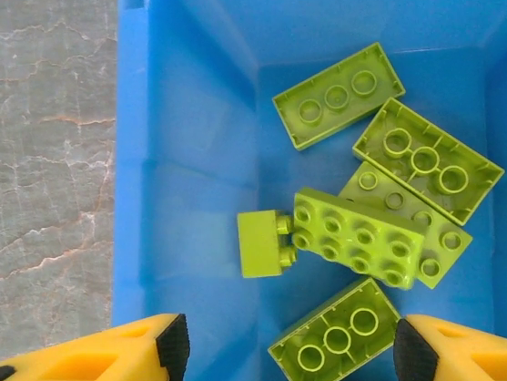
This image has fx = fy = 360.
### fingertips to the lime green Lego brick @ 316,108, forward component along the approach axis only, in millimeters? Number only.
125

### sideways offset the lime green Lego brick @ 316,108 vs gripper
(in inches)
0.5 to the right

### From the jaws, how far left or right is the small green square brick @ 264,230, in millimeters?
13 to the left

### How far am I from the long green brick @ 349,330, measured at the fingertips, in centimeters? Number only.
9.0

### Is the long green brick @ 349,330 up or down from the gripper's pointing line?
down

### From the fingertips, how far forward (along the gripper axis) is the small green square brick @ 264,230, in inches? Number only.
3.2

